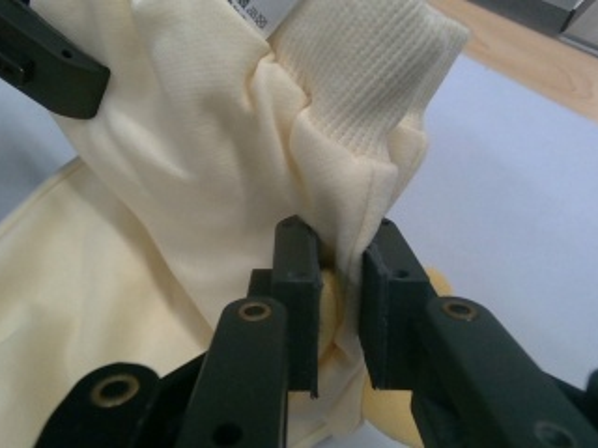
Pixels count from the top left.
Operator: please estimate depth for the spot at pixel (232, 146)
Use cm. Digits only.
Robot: 9.9
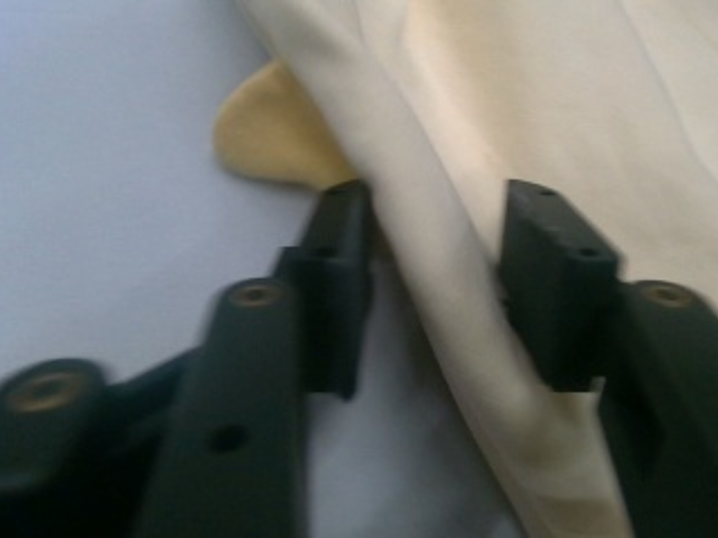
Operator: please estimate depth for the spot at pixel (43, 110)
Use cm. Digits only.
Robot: 12.4
